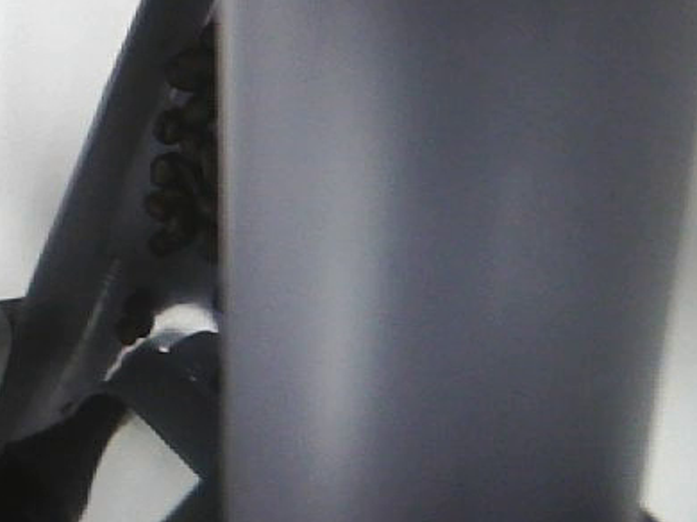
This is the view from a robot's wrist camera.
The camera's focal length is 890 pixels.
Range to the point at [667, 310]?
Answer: Approx. 17.9 centimetres.
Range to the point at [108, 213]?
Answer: Approx. 25.3 centimetres.
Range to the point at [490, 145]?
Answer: Approx. 6.1 centimetres.
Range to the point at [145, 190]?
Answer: Approx. 24.7 centimetres.
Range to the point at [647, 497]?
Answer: Approx. 19.5 centimetres.
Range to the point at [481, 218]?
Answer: Approx. 6.3 centimetres.
